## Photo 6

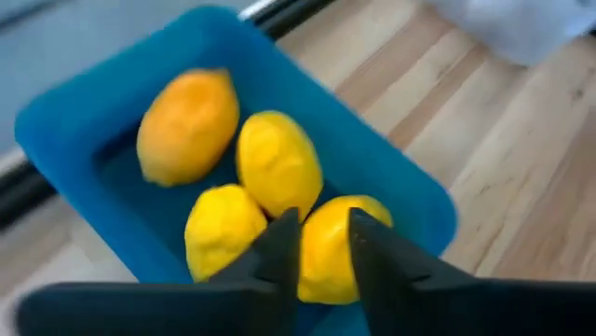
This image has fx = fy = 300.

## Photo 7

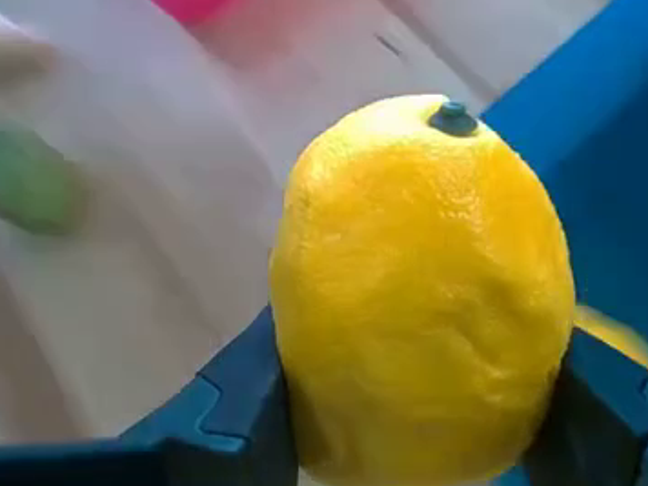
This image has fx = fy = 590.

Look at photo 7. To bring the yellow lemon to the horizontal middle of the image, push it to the left.
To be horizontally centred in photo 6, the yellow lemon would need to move right.
